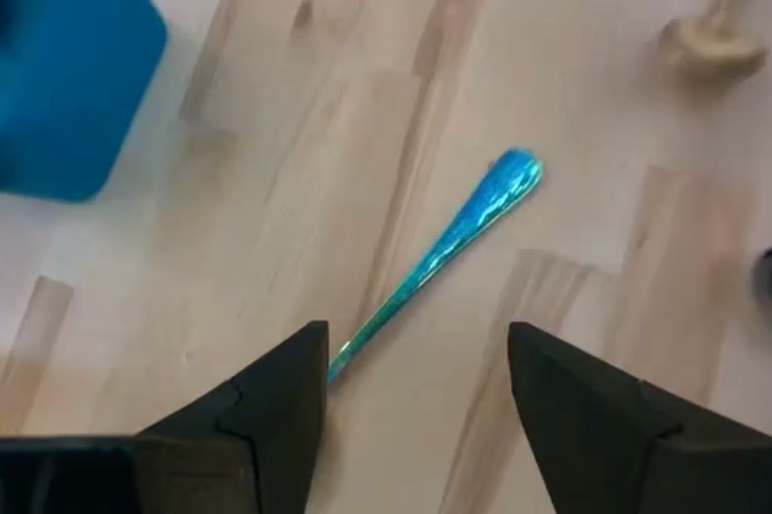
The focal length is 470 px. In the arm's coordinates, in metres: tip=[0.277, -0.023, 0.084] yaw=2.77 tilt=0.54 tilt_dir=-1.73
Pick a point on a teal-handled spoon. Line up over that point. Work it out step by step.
Teal-handled spoon: pixel (512, 177)
Where the gripper would land: (429, 341)
Gap right in the picture ~ 0.037 m
Gap up in the picture ~ 0.069 m
Picture right, in the arm's axes = (cos(yaw), sin(yaw)) = (cos(2.77), sin(2.77)) = (-0.932, 0.363)
Picture up, in the arm's axes = (-sin(yaw), cos(yaw)) = (-0.363, -0.932)
Move = gap right * picture right + gap up * picture up = 0.037 * (-0.932, 0.363) + 0.069 * (-0.363, -0.932) = (-0.060, -0.051) m
Target = tip + move = (0.277, -0.023) + (-0.060, -0.051) = (0.217, -0.074) m
Distance to move = sqrt((-0.060)**2 + (-0.051)**2) = 0.079 m
Lined up already (within 0.02 m)? 0.079 >= 0.02, so no
